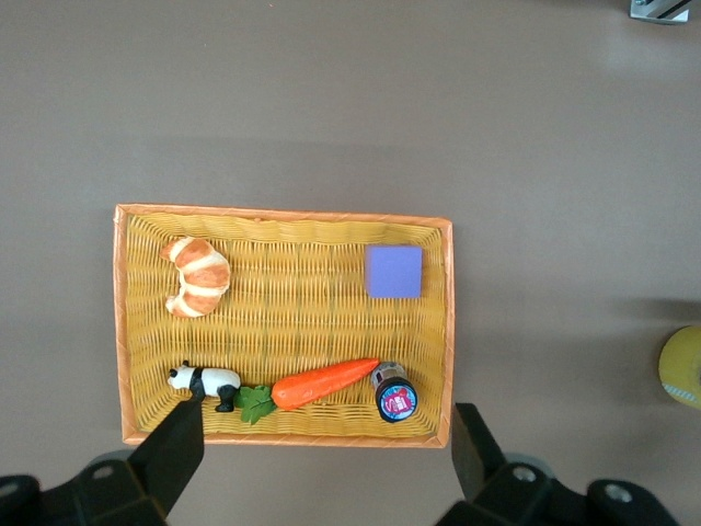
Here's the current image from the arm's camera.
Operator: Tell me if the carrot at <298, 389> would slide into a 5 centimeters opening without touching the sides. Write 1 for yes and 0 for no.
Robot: 1
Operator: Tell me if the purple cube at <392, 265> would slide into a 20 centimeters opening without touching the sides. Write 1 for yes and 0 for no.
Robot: 1
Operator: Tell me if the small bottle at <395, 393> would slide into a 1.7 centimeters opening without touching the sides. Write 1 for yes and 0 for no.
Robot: 0
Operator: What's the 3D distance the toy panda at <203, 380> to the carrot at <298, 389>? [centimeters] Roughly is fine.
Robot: Approximately 12 centimeters
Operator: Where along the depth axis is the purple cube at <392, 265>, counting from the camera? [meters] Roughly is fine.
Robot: Approximately 0.50 meters
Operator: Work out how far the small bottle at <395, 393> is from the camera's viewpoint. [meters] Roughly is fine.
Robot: Approximately 0.49 meters
